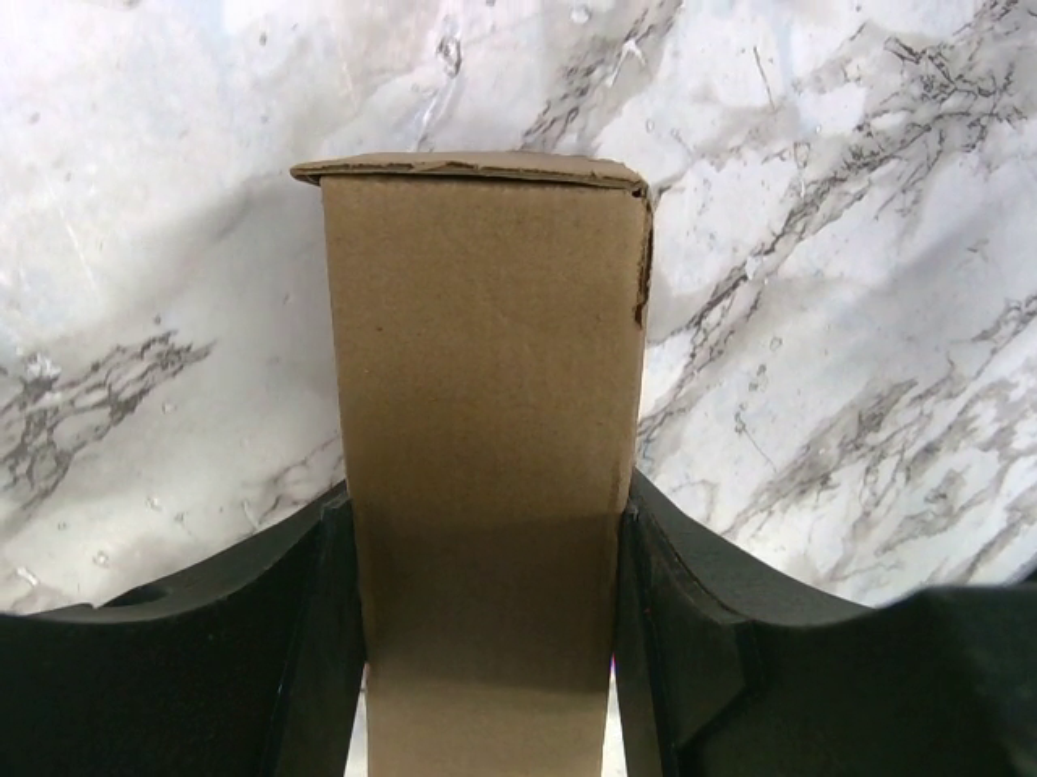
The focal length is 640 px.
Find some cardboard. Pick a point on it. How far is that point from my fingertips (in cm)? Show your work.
Where the fingertips would meet: at (493, 476), depth ~ 14.9 cm
Cardboard: at (488, 274), depth ~ 9.7 cm
Ahead = object depth - fingertip depth = 9.7 - 14.9 = -5.2 cm
Right of the fingertips ~ 0.2 cm
Down from the fingertips ~ -3.7 cm
Distance = sqrt(ahead**2 + right**2 + down**2) = sqrt((-5.2)**2 + 0.2**2 + (-3.7)**2) = 6.4 cm
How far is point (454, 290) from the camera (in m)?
0.10
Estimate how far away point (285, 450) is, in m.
0.19
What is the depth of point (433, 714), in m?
0.13
